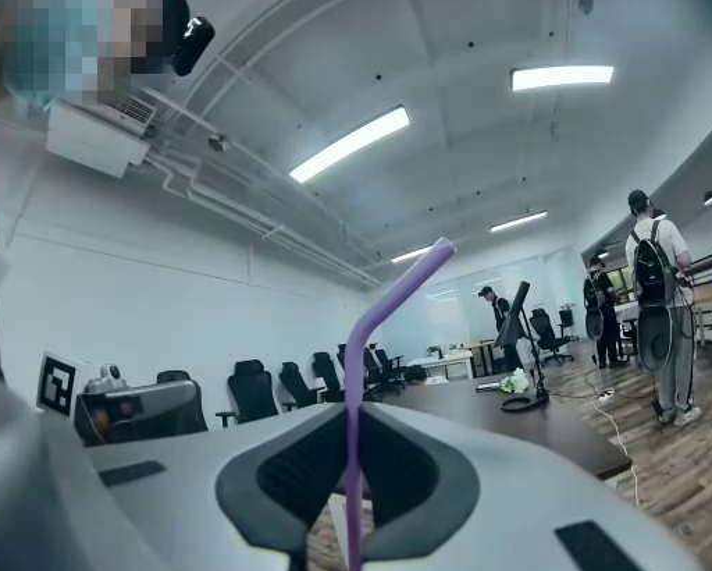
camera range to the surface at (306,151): 2.614m
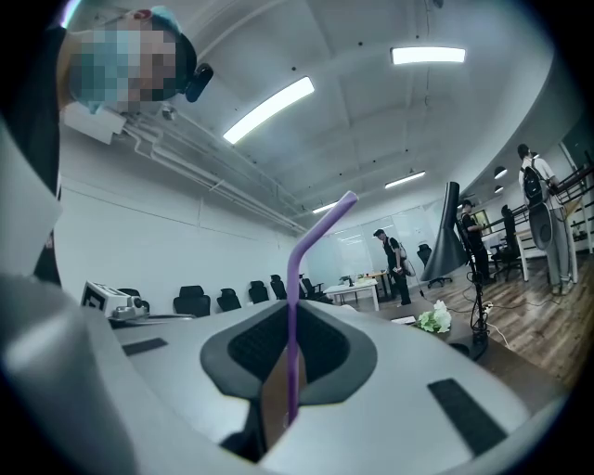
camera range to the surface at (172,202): 1.799m
